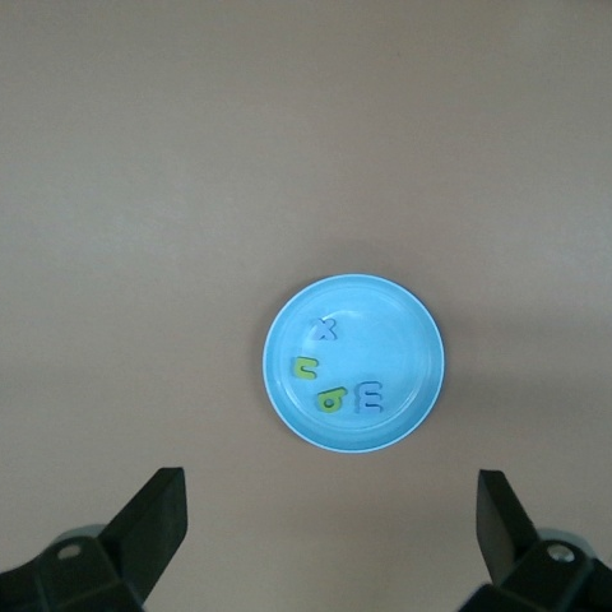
What distance lies between the blue plate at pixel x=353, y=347 and the tips of the gripper? I need it in cm. 40cm
